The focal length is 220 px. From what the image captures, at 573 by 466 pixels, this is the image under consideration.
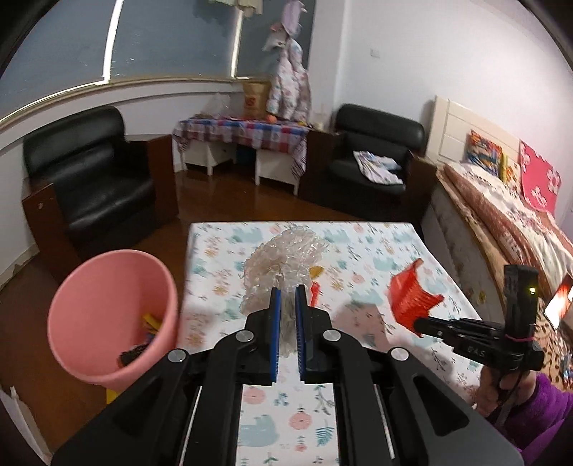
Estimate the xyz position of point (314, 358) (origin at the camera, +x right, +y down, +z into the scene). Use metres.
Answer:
(0.010, 0.043, 0.069)

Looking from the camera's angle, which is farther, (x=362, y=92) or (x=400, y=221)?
(x=362, y=92)

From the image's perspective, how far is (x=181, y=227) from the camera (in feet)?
4.059

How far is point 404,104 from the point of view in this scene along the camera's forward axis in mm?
1538

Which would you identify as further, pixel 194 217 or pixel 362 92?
pixel 362 92

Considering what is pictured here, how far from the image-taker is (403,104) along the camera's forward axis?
5.064 ft

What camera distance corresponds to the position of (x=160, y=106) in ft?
4.821

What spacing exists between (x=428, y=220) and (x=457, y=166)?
0.469 meters

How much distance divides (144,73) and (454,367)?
2.248 m

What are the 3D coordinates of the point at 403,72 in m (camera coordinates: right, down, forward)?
(1.050, -1.479, 1.376)

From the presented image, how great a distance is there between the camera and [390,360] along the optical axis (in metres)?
0.060

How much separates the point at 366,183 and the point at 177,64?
1.934 meters

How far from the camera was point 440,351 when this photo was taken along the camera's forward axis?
23.6 cm

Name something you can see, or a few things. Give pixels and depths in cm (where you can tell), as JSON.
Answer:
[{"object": "black armchair", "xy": [93, 186]}, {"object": "bed", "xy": [509, 215]}, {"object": "floral table", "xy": [362, 247], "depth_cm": 43.4}, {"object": "yellow scrap", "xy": [317, 271]}, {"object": "pink bin", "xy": [90, 344]}, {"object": "crumpled clear plastic wrap", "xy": [283, 258]}]

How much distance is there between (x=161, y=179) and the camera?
3.477ft

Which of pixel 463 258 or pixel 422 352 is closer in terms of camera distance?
pixel 422 352

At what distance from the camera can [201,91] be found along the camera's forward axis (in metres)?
1.782

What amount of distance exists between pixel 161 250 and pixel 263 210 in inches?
28.69
